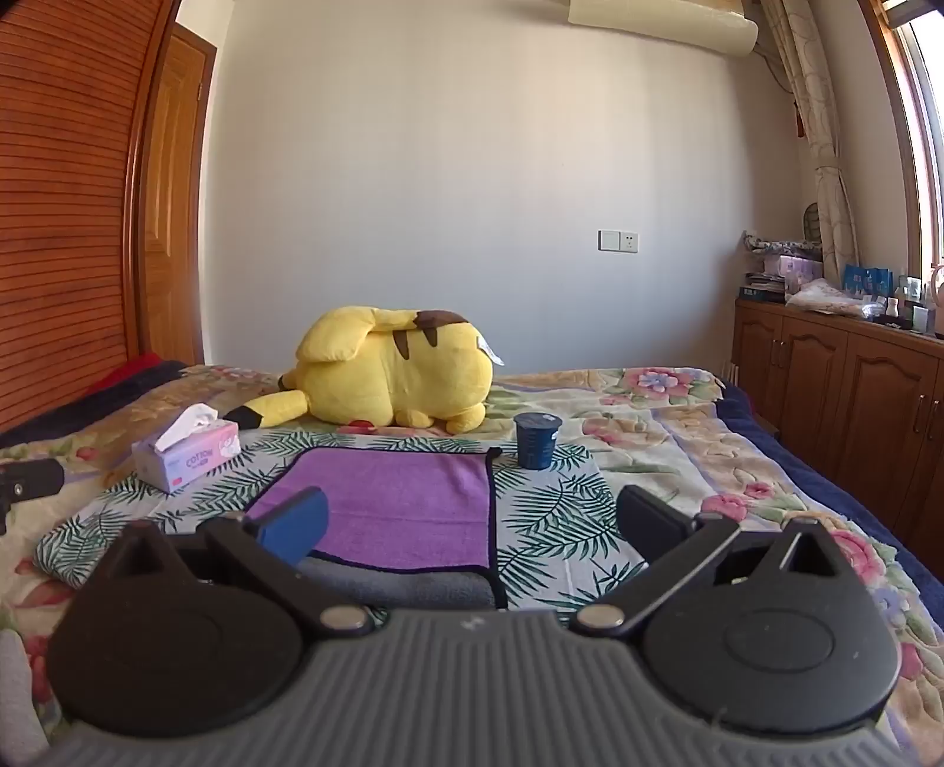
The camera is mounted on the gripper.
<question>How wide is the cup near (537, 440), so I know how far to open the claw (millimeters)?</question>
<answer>54mm.</answer>
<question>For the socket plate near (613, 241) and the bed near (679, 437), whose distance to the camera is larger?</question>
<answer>The socket plate.</answer>
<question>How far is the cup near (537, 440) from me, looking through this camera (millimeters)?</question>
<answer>588mm.</answer>
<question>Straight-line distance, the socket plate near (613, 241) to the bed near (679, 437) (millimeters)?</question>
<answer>1171mm.</answer>
